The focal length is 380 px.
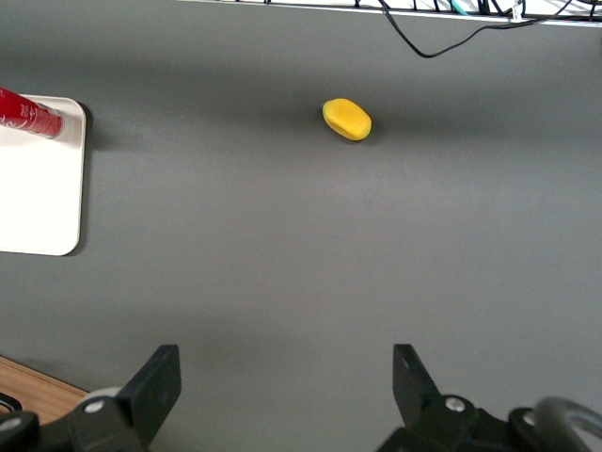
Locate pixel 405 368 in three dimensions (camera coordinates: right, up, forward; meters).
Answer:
(0.033, -0.048, 0.123)

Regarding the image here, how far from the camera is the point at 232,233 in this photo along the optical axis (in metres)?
0.618

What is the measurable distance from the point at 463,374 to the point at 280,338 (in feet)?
1.048

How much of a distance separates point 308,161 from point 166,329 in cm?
36.7

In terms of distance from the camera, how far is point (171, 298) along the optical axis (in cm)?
62.6

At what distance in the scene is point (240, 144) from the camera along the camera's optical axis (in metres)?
0.608

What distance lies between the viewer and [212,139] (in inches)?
23.93

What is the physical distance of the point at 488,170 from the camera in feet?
2.010

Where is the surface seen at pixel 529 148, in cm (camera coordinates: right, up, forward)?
(36.2, 12.2, 61.3)

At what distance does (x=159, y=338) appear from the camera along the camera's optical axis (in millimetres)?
636

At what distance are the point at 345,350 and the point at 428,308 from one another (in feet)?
0.515

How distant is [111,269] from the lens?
0.623 metres

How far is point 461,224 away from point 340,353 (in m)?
0.296

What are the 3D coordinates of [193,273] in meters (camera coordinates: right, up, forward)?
(-0.189, -0.084, 0.622)

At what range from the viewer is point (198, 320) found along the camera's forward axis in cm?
62.9

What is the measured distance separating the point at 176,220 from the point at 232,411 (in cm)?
33.9

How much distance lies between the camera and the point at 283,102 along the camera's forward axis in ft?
1.979

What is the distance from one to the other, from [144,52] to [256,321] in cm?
47.2
